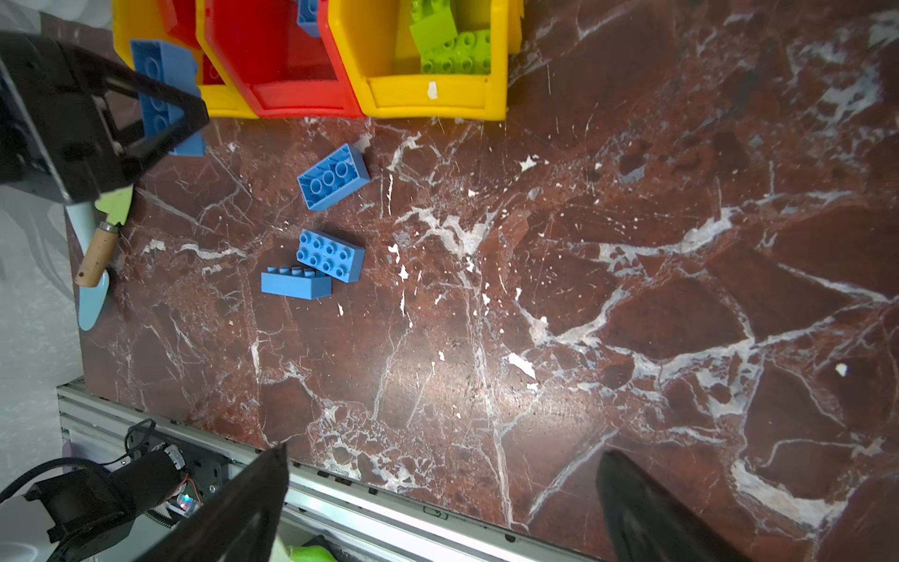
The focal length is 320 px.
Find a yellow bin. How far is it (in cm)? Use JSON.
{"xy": [370, 24], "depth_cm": 24.3}
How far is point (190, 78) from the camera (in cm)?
21.6
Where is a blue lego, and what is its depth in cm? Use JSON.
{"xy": [288, 282], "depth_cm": 31.4}
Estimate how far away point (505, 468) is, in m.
0.291
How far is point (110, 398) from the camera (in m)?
0.513
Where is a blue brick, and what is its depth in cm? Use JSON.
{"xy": [338, 174], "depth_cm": 29.3}
